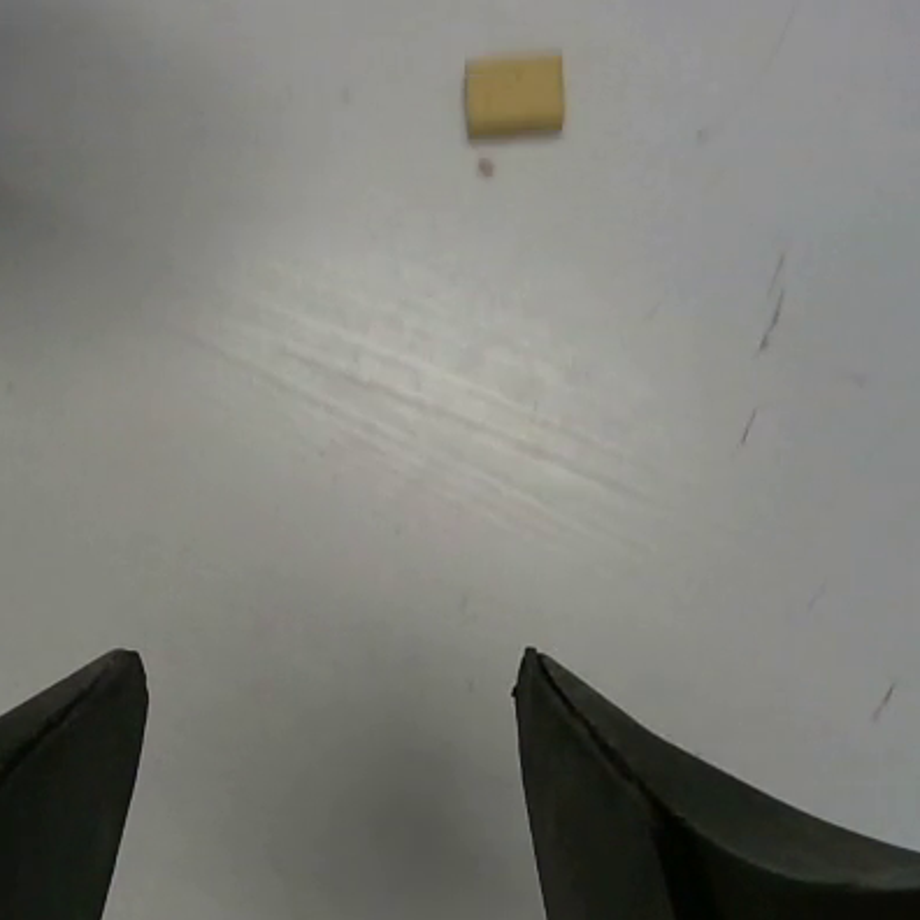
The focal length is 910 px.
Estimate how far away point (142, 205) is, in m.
0.326
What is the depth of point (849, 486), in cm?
30.8
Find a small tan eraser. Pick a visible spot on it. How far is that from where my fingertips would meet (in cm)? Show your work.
Where the fingertips would meet: pixel (329, 673), depth ≈ 14.9 cm
Small tan eraser: pixel (514, 94), depth ≈ 30.2 cm
Ahead = object depth − fingertip depth = 30.2 − 14.9 = 15.3 cm
Right of the fingertips ≈ 5.5 cm
Down from the fingertips ≈ -17.6 cm
Straight-line distance = √(ahead² + right² + down²) = √(15.3² + 5.5² + (-17.6)²) = 24.0 cm
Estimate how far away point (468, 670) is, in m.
0.323
